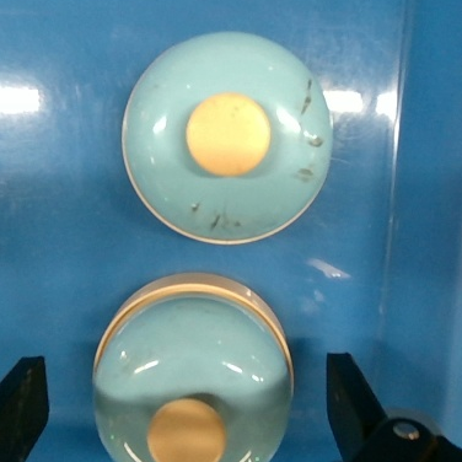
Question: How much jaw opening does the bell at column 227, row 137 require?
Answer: Around 5.6 cm, I'd say.

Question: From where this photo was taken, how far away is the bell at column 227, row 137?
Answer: Close to 11.3 cm.

